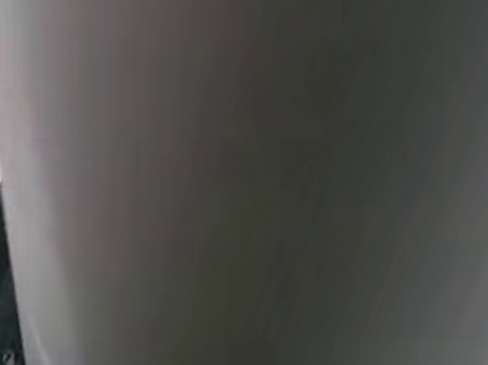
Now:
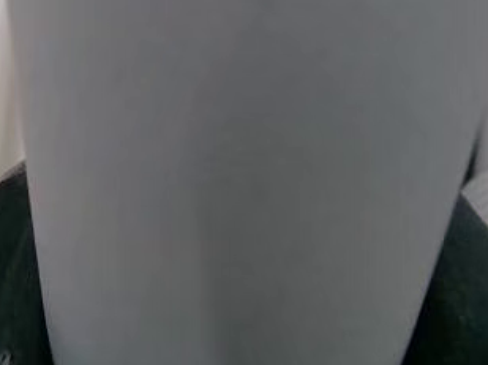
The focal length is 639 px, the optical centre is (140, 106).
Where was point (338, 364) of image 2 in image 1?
out of view
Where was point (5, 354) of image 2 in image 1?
on the gripper
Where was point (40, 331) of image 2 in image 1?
on the gripper
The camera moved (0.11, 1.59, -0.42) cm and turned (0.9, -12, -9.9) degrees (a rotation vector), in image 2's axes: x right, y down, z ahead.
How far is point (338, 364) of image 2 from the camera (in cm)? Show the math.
In image 1: out of view, so can't triangulate
Depth: about 5.4 cm
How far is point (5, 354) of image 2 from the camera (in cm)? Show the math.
In image 1: it moves with the camera, so can't triangulate
Depth: about 5.5 cm
